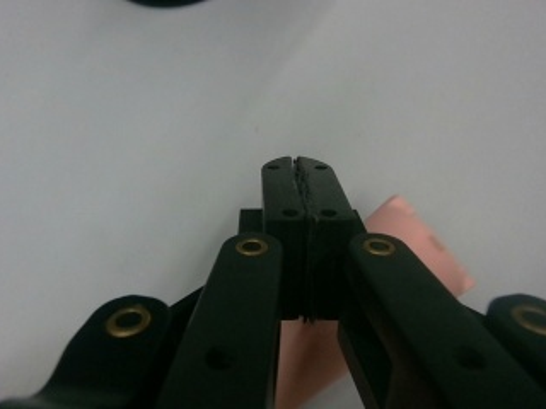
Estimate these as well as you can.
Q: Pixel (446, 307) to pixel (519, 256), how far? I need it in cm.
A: 7.9 cm.
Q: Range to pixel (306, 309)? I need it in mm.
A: 86 mm.
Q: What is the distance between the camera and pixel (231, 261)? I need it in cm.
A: 7.1 cm.
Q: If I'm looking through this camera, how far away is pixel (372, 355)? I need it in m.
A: 0.072 m.
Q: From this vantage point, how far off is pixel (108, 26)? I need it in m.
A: 0.173 m.
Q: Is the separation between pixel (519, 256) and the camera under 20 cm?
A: Yes.
